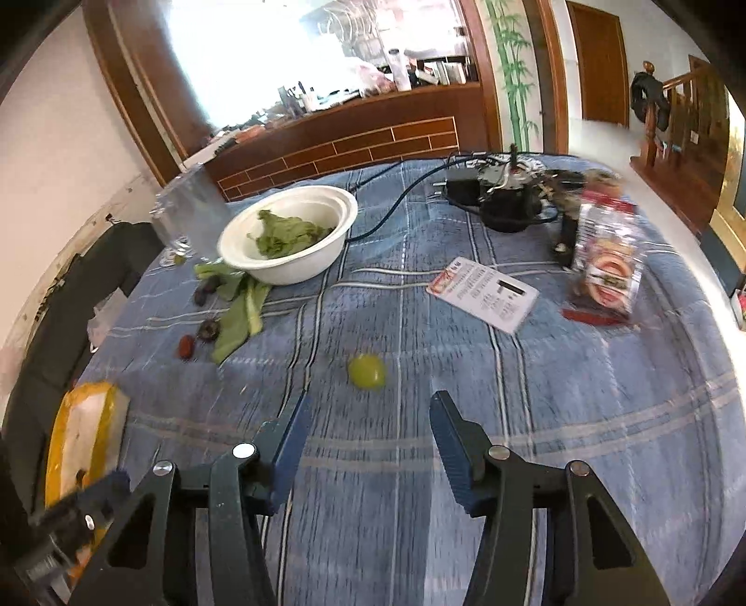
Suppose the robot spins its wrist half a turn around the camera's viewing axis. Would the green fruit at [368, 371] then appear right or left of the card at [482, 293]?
Right.

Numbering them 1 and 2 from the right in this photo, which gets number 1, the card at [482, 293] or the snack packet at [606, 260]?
The snack packet.

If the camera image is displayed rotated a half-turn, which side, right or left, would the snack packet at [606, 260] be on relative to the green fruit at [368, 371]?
Left.

